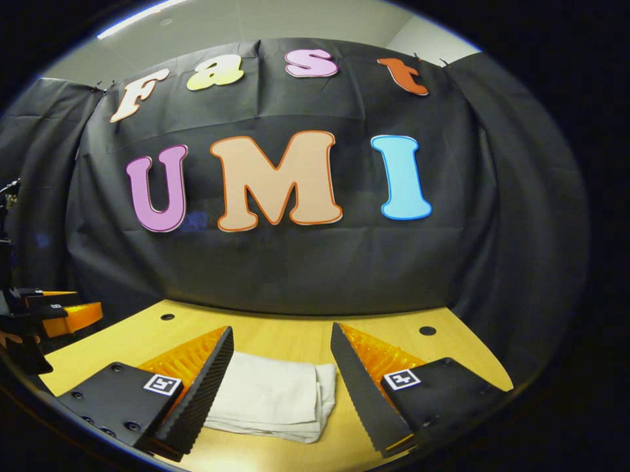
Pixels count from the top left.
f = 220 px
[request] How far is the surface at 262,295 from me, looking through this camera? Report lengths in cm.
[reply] Roughly 63.6 centimetres.
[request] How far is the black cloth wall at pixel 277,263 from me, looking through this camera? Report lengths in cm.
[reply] Roughly 60.9 centimetres.
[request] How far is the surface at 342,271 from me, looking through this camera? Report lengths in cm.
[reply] Roughly 62.8 centimetres.
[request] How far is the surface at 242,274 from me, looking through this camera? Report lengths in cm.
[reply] Roughly 60.7 centimetres.
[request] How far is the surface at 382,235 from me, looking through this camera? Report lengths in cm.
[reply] Roughly 62.5 centimetres.
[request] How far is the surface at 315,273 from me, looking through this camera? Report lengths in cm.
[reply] Roughly 62.3 centimetres.
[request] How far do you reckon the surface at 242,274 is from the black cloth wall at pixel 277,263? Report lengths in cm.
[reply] Around 11.9 centimetres.
